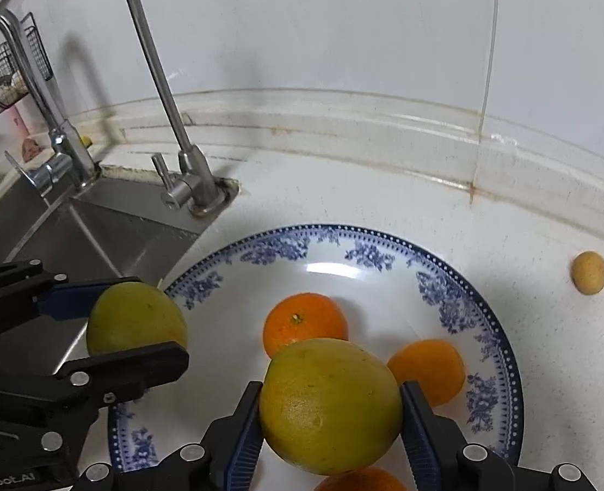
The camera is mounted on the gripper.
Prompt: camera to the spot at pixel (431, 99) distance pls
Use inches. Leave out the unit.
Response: 9.0

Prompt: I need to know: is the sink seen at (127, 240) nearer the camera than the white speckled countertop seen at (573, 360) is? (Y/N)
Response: N.

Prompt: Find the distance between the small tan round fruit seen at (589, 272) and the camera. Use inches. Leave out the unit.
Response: 6.1

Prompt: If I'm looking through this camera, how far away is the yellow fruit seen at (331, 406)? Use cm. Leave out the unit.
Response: 8.6

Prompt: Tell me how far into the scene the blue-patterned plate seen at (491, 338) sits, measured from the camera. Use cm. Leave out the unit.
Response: 14.6

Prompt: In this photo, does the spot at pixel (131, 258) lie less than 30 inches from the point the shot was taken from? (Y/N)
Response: Y.

